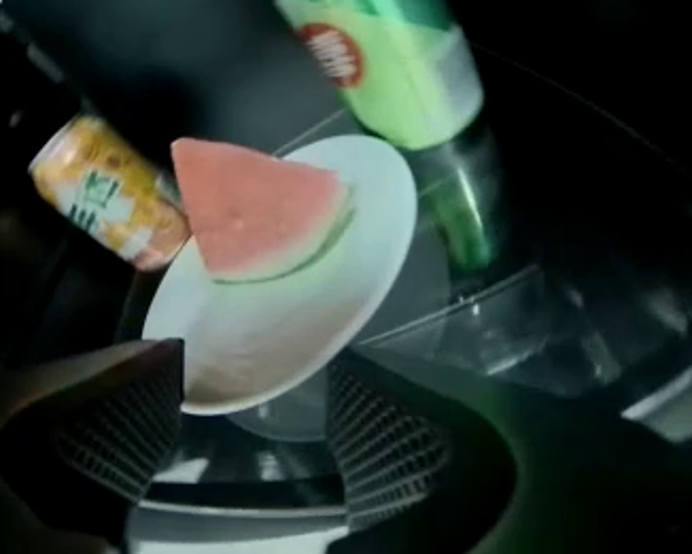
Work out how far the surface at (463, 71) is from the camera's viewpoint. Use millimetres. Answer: About 133 mm
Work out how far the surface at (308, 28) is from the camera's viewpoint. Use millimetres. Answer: About 108 mm
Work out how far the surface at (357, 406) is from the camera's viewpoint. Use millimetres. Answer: About 87 mm
